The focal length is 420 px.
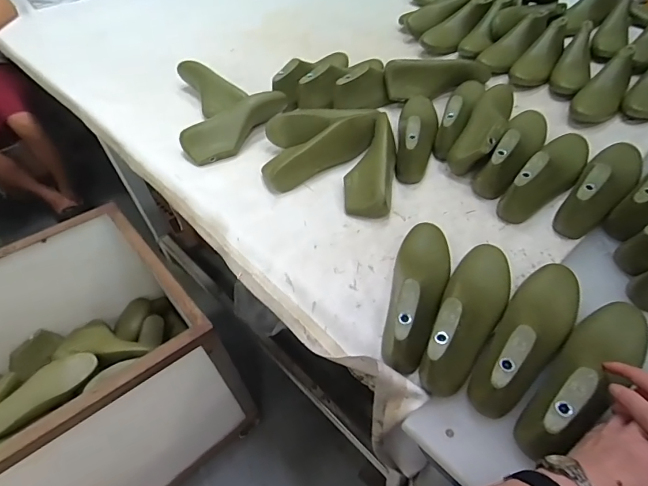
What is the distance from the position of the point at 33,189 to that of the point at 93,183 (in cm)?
26.6

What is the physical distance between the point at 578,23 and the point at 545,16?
0.083 meters

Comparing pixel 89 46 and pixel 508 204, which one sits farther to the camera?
pixel 89 46

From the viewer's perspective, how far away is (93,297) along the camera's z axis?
1.239 metres

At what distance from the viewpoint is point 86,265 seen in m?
1.155

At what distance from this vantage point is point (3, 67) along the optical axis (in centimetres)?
166.9

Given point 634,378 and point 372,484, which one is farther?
point 372,484

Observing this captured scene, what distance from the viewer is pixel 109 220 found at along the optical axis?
108.7 cm

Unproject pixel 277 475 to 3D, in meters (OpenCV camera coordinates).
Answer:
(-0.134, 0.673, 1.226)

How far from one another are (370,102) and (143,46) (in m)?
0.915

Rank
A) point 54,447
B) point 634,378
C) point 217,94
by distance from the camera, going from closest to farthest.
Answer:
point 634,378 → point 217,94 → point 54,447

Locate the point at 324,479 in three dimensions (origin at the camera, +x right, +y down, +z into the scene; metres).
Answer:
(0.001, 0.673, 1.204)

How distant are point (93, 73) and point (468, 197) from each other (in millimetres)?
1164

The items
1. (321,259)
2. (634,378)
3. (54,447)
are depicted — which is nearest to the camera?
(634,378)

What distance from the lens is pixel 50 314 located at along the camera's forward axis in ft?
3.921

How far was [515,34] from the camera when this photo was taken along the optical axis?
1072 mm

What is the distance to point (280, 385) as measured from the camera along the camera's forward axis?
134.8 cm

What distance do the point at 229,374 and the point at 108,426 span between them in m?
0.438

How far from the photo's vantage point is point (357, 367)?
583 millimetres

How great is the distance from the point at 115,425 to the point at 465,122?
1172 mm

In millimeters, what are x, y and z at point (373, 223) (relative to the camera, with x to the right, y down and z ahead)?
(90, -36, 768)

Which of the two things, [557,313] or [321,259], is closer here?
[557,313]

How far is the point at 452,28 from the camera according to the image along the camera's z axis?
3.642 ft
